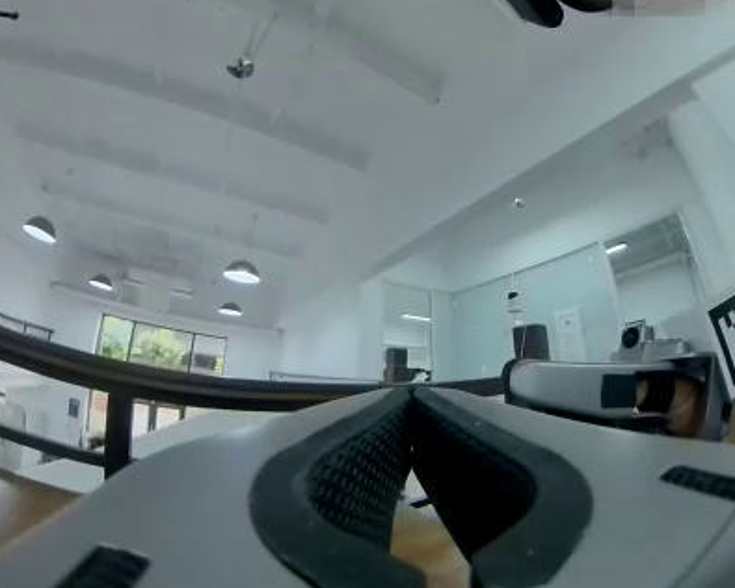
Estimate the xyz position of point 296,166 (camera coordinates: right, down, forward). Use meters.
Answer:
(-1.191, -2.030, 4.259)

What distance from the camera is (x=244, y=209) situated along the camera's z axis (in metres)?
5.203

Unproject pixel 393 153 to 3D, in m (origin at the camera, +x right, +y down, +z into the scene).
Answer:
(0.327, -1.955, 3.597)

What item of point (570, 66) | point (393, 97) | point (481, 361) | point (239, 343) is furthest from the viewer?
point (239, 343)

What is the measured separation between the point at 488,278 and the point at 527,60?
3485mm

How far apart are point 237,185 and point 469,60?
13.850 ft

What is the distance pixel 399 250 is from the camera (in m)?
3.341

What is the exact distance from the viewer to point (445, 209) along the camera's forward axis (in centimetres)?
262.6

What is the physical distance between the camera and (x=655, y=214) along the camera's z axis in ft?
7.758

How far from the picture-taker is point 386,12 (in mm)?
1986

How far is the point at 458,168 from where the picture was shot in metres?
2.481

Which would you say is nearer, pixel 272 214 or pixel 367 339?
pixel 367 339

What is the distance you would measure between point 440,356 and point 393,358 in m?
2.353

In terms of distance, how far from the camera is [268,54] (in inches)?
98.85

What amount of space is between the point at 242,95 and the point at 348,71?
147.4 cm

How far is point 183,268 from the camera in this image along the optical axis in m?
6.937

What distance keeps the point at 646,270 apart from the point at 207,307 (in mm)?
9511

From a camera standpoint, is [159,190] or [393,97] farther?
[159,190]

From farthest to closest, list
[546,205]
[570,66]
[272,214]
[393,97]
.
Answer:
[272,214]
[546,205]
[393,97]
[570,66]

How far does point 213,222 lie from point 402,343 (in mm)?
4632

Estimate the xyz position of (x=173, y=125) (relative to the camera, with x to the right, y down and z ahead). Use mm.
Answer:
(-2951, -2352, 3378)

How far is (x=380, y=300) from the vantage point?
4.727 metres

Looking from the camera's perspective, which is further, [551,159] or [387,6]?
[387,6]
